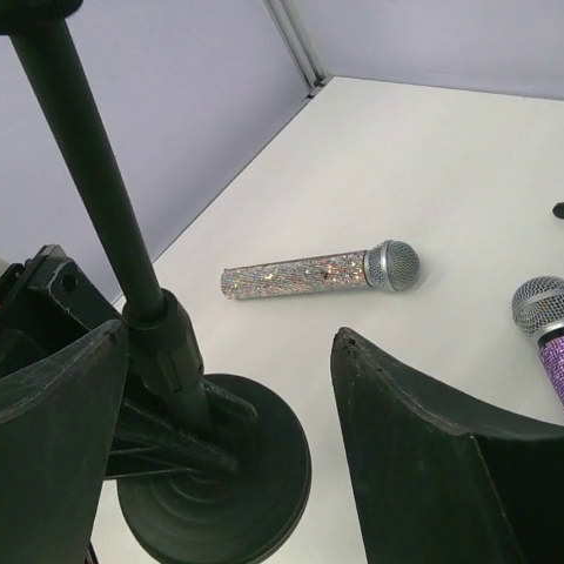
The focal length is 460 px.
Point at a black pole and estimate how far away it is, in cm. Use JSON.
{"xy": [44, 47], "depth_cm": 9.0}
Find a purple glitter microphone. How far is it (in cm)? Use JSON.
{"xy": [548, 306], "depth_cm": 34.0}
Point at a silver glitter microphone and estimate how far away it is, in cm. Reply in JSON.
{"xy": [387, 267], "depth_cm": 43.9}
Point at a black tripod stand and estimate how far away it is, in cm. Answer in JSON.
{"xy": [193, 514], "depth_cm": 23.1}
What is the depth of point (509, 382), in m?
0.367
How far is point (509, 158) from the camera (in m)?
0.491
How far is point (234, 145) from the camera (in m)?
0.819
